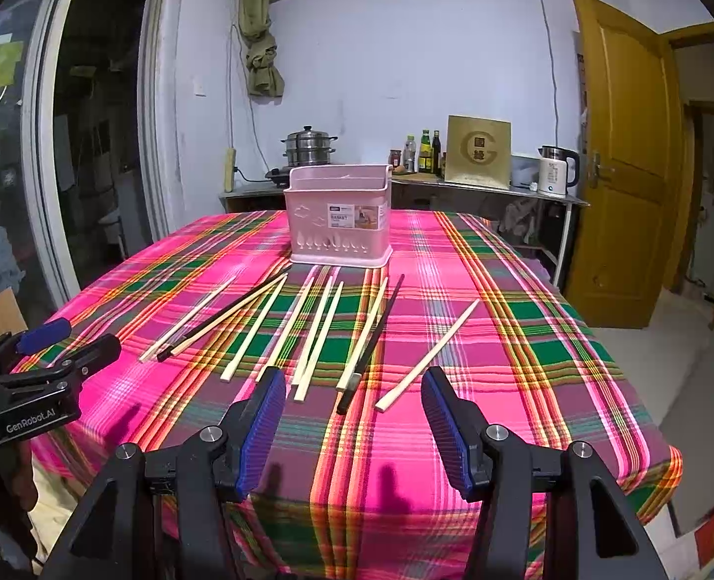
<question>From the camera, how far is the spot at pixel column 581, row 435 (millimeters)? A rough figure will do. Answer in JSON.</question>
<answer>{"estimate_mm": 155}</answer>
<question>What's the range from the camera to the spot at pixel column 162, row 401 (millimeters)? A rough figure will do. Answer in JSON.</question>
<answer>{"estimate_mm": 199}</answer>
<question>Less than 80 millimeters between the lens and the spot at pixel column 299, row 547? Answer in JSON.</question>
<answer>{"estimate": false}</answer>
<question>What is the depth value of the spot at pixel column 283, row 331 (millimeters)? A rough figure will do. Answer in JSON.</question>
<answer>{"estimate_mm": 291}</answer>
<question>how far away is the spot at pixel column 242, row 310 from the camera in this shot
Give it in millimeters. A rough figure will do. Answer in JSON.</question>
<answer>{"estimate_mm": 330}</answer>
<question>Compare the depth of the spot at pixel column 264, row 388 and the spot at pixel column 290, row 510. Which is farther? Answer in JSON.</question>
<answer>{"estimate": "spot at pixel column 290, row 510"}</answer>
<question>The spot at pixel column 264, row 388 is how far from the spot at pixel column 242, row 310 (millimeters)? A rough figure will do. Answer in JSON.</question>
<answer>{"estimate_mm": 253}</answer>
